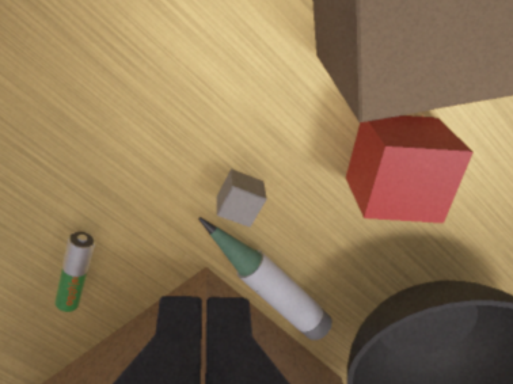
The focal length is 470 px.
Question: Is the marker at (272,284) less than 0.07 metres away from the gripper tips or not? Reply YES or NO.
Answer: NO

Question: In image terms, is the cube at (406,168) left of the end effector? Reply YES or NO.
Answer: NO

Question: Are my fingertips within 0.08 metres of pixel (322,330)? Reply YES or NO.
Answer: NO

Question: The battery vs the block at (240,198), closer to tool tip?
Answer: The block

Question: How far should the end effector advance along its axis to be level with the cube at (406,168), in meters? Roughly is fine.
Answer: 0.09 metres

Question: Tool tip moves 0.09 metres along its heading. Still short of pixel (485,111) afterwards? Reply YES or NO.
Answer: YES

